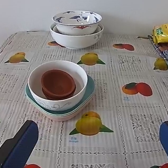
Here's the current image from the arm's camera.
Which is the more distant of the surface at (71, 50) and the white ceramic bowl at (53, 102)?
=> I think the surface at (71, 50).
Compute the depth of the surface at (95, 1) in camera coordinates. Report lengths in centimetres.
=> Looks like 61.1 centimetres.
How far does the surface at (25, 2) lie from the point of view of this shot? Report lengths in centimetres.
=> Around 60.8 centimetres.
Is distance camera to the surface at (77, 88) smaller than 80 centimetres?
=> Yes
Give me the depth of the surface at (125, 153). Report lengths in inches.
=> Roughly 11.1 inches.
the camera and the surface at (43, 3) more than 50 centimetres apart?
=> Yes
